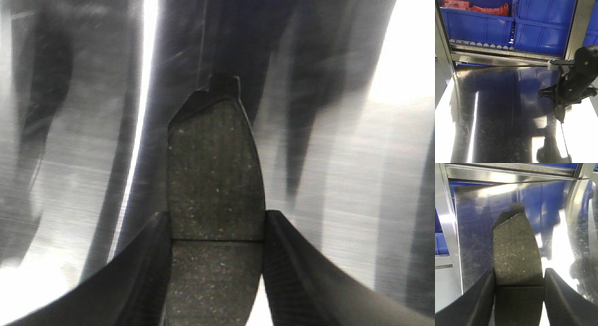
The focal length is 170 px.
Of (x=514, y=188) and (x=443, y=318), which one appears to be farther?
(x=514, y=188)

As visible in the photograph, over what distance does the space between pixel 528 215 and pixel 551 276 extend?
1.522 ft

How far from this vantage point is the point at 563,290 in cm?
8.8

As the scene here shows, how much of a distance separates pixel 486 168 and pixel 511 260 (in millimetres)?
618

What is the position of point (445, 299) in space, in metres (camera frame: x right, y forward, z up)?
(-0.438, 1.075, -0.345)

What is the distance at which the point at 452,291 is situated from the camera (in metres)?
1.104

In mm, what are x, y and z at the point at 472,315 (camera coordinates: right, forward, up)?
(-17, 66, -27)

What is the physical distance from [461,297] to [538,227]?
451mm

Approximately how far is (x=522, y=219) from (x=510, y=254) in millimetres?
24

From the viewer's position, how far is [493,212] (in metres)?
0.542

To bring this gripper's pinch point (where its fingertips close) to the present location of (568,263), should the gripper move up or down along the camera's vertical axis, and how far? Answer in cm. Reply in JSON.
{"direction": "down", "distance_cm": 2.5}

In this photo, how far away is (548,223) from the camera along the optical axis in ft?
1.750

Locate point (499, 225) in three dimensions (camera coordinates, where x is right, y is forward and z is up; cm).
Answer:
(-1.1, 11.0, 1.2)

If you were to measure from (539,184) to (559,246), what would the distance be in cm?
36.9

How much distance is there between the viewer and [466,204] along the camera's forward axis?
0.558 meters

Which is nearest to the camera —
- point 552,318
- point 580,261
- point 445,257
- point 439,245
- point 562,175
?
point 552,318

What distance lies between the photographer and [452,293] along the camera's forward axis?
3.610 feet

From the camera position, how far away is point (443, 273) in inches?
46.15

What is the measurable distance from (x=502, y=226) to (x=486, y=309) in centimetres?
5.0

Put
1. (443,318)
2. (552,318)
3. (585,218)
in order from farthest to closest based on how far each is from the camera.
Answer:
(585,218)
(552,318)
(443,318)

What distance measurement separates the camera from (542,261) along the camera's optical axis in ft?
1.335

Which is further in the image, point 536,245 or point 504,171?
point 504,171

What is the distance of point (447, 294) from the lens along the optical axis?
1094 mm

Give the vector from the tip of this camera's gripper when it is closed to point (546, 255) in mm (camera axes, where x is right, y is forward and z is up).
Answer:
(76, 315, -4)

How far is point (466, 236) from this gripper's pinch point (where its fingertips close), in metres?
0.366

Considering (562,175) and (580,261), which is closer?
(580,261)

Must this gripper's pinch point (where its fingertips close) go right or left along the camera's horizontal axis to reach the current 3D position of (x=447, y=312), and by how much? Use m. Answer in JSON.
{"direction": "left", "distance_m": 0.030}
